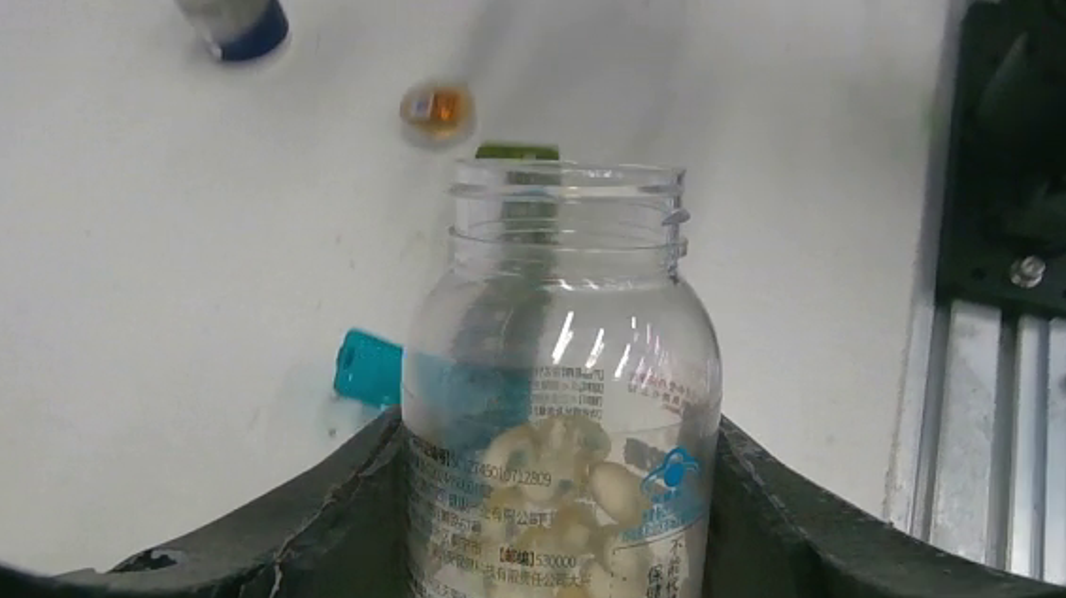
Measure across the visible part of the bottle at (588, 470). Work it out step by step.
Physical size ≈ 4.5 cm
Opposite edges: (410, 470), (710, 470)
Size in the image = 710 − 410 = 300 px
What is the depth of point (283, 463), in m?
0.32
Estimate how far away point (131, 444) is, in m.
0.32
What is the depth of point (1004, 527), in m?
0.29
